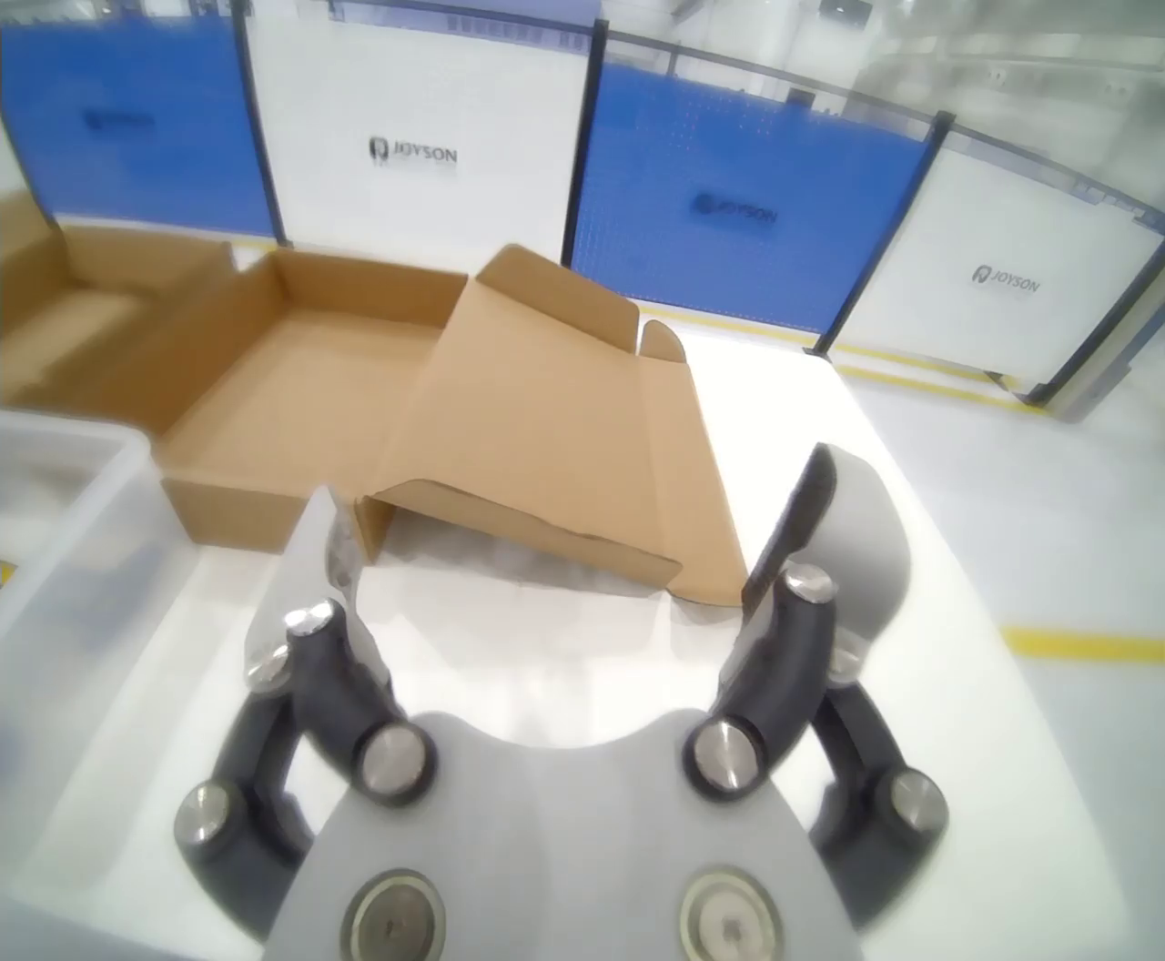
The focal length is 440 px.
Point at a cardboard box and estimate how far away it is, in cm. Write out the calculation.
Pixel: (499, 401)
Endpoints: (111, 365), (705, 436)
Size in the image = sqrt((705 - 111)^2 + (436 - 365)^2) = 598 px
Real size ≈ 49.1 cm
Distance = focal length * real size / size in the image = 440 * 49.1 / 598 = 36.1 cm
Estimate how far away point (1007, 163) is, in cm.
182.1
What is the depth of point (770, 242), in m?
2.138
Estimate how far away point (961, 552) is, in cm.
159.9
